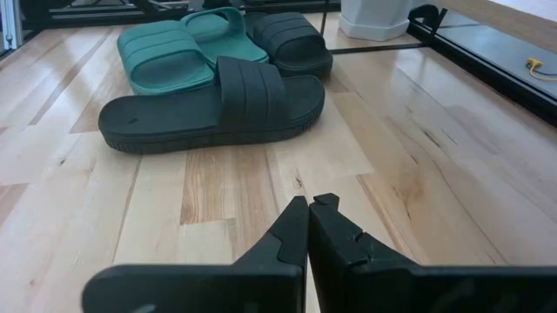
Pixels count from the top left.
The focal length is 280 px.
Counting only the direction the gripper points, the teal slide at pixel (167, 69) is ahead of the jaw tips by 28.2 centimeters.
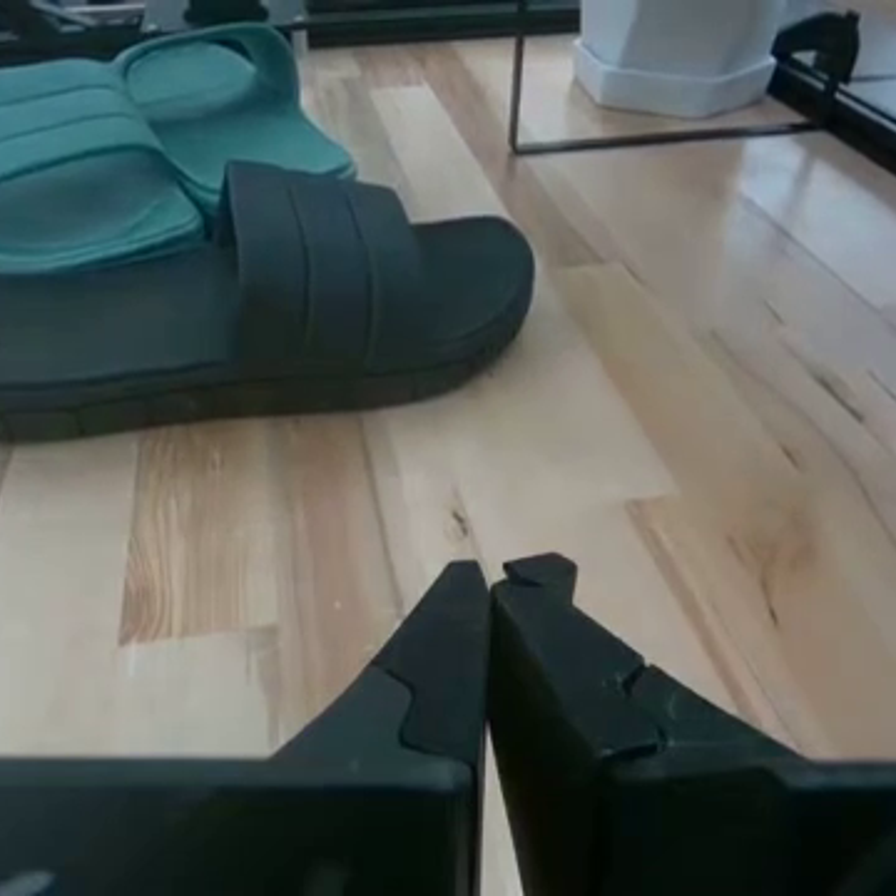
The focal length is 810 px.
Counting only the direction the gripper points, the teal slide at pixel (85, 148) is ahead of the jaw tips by 28.4 centimeters.
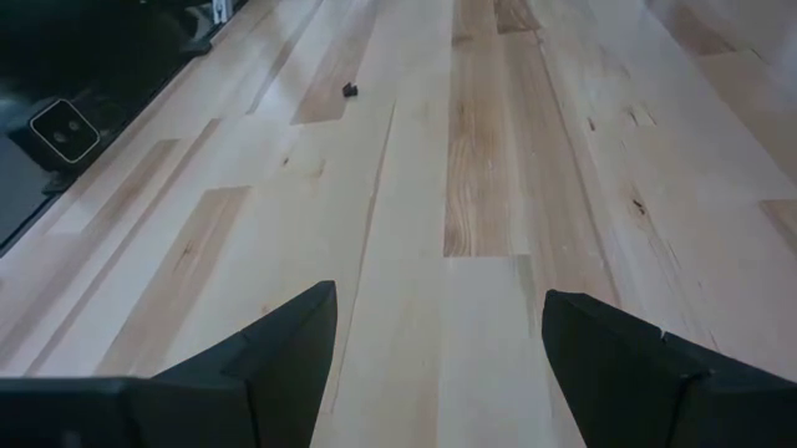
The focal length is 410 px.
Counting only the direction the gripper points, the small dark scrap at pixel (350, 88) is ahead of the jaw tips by 28.1 centimeters.
